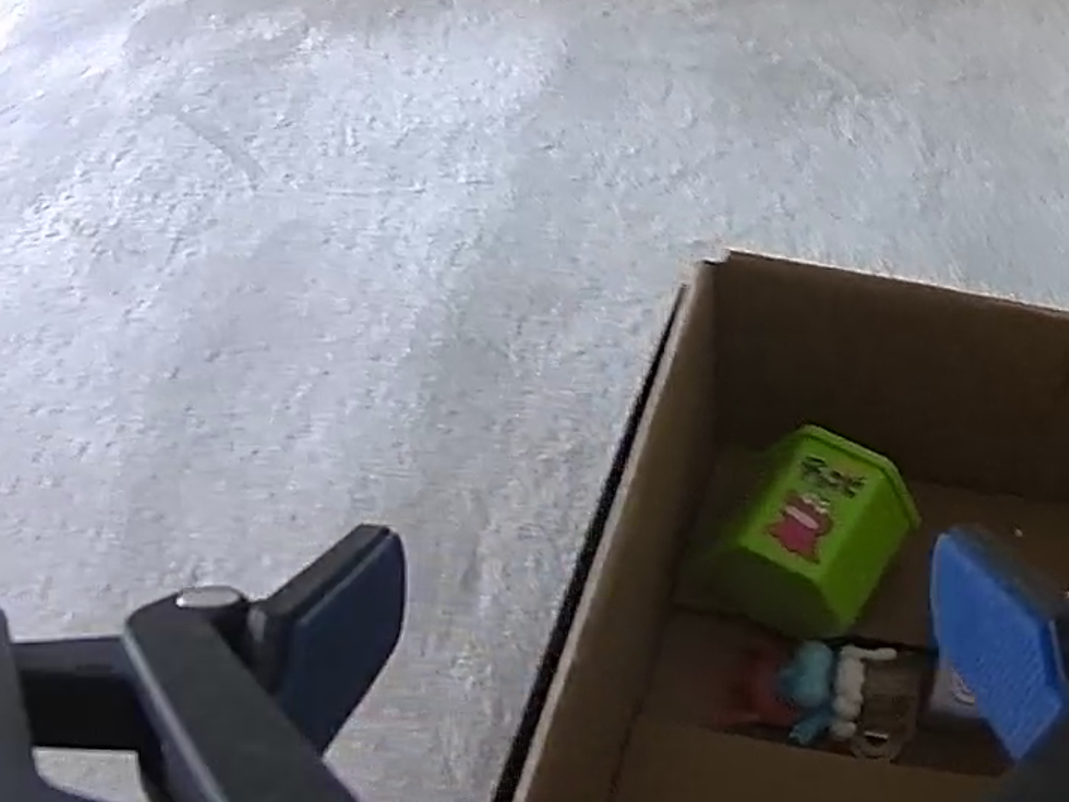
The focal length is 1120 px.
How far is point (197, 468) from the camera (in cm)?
42.3
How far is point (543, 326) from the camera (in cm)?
47.4
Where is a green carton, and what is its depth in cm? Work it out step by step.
Pixel: (832, 513)
Edge pixels: (760, 621), (869, 450)
Apparent size = √((869 - 760)² + (621 - 450)²) = 203 px
Actual size ≈ 6.4 cm
Distance from the camera = focal length × actual size / apparent size = 1120 × 6.4 / 203 = 35.3 cm
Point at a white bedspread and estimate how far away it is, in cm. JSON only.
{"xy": [66, 284], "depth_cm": 51.7}
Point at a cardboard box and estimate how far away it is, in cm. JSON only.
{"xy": [1041, 426], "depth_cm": 35.7}
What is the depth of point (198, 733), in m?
0.074
